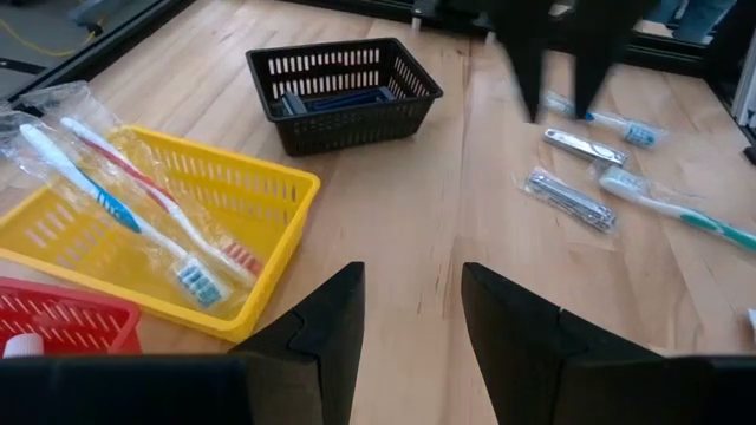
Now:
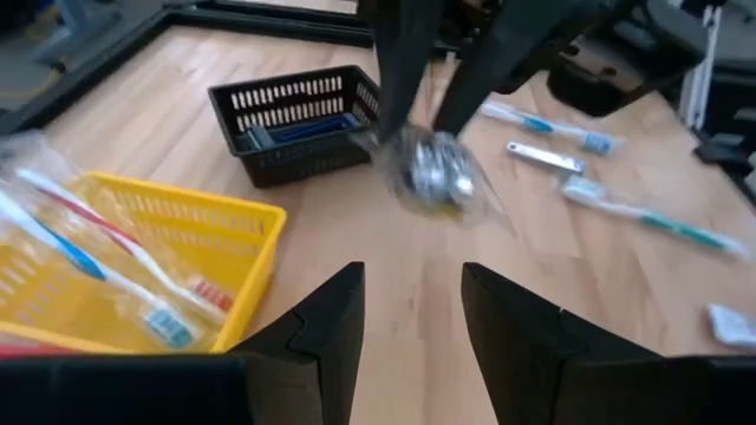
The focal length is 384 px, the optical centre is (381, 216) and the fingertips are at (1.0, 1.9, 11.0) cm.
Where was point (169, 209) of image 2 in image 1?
[204, 169]
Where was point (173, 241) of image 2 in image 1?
[206, 200]
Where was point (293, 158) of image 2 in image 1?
[327, 128]
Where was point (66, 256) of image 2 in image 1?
[104, 206]
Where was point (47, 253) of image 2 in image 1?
[86, 201]
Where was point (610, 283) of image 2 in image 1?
[643, 279]
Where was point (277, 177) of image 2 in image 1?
[310, 146]
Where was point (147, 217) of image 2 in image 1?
[181, 175]
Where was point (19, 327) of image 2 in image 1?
[60, 269]
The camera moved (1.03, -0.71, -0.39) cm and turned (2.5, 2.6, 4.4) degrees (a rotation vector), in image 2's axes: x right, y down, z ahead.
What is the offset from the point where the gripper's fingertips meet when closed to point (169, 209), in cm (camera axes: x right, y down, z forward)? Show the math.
Match in image 1: (204, 169)
Lens distortion: small
Corrected for the turn = (204, 169) rotated by (-2.5, -2.6, -4.4) degrees = (181, 200)
Disparity in x = 181 - 169 = 12 px
Pixels from centre = 181 - 381 = -200 px
Depth = (focal length × move right - pixels from centre × move ahead) / disparity = (384 × 1.03 - (-200) × (-0.39)) / 12 = (395.52 - 78) / 12 = 317.52 / 12 = 26.5 cm
Right of the camera ≈ -14.8 cm
Down from the camera ≈ -0.5 cm
Offset = (right, down, depth) - fingertips = (-14.8, -0.5, 26.5) - (1.0, 1.9, 11.0) = (-15.8, -2.4, 15.5) cm
Would closing now pinch that exact spot? no
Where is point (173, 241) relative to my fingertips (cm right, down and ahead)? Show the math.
Match in image 1: (206, 200)
Lens distortion: small, but there's too little parallax to triangulate reliably
Estimated depth ≈ 28.6 cm
Right of the camera ≈ -15.7 cm
Down from the camera ≈ 1.9 cm
Offset = (right, down, depth) - fingertips = (-15.7, 1.9, 28.6) - (1.0, 1.9, 11.0) = (-16.7, 0.0, 17.6) cm
Would closing now pinch that exact spot? no
